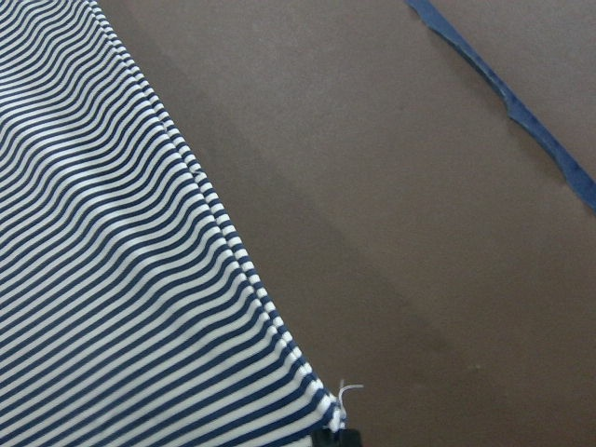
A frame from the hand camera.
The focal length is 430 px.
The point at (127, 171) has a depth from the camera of 220mm.
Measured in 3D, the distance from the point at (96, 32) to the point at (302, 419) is 237mm.
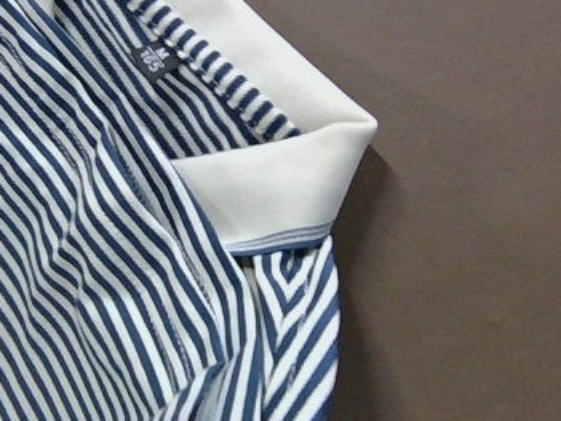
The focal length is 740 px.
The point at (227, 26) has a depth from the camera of 254mm.
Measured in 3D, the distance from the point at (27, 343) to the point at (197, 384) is 83mm.
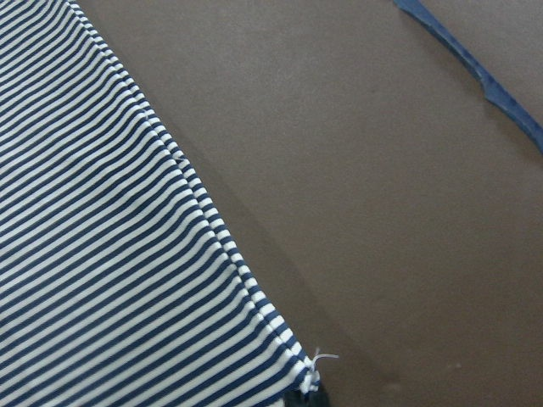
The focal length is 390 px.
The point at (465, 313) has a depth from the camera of 161mm.
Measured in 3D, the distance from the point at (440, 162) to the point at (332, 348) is 96mm.
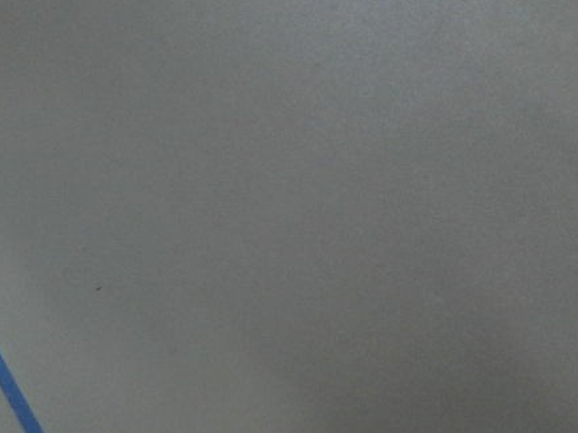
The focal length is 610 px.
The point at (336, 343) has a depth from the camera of 263mm.
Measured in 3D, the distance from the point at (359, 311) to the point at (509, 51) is 123mm.
